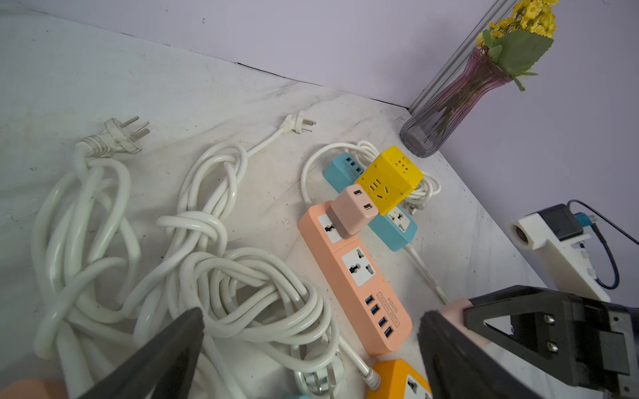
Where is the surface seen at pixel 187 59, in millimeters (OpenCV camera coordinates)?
(-204, -207, 359)

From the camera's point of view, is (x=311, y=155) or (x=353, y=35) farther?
(x=353, y=35)

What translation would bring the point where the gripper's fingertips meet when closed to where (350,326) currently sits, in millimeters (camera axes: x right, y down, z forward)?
(38, 79, 143)

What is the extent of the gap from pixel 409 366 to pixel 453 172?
21.78 inches

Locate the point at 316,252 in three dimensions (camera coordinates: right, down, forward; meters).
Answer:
(0.002, 0.061, 0.261)

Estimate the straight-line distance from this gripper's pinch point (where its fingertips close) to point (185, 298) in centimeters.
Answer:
9.0

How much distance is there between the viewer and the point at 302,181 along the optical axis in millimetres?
321

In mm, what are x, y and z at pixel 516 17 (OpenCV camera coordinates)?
(365, -304, 403)

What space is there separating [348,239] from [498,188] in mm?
553

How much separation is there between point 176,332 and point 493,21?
843 millimetres

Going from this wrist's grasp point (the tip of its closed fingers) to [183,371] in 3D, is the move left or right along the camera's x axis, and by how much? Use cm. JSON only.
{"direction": "left", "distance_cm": 4.9}

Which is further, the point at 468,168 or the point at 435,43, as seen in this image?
the point at 468,168

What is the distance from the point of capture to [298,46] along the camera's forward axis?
17.22 inches

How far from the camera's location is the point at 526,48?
0.365 m

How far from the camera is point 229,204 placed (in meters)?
0.210

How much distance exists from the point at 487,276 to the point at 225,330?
18.15 inches

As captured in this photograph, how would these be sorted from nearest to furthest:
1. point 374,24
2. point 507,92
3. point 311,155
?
point 311,155 → point 374,24 → point 507,92

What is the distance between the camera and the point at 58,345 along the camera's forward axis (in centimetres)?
12.5

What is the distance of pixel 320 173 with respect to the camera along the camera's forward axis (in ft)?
1.162

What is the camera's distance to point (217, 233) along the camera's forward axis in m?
0.187

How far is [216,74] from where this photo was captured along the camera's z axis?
14.71 inches

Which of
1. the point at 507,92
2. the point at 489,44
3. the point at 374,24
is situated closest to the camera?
the point at 489,44

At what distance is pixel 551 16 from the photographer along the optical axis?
0.412 m

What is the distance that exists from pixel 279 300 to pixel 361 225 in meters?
0.112

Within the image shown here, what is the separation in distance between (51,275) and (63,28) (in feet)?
1.063

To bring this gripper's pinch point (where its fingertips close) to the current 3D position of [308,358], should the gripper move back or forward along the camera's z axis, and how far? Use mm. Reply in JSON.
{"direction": "forward", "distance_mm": 87}

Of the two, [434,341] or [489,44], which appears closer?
[434,341]
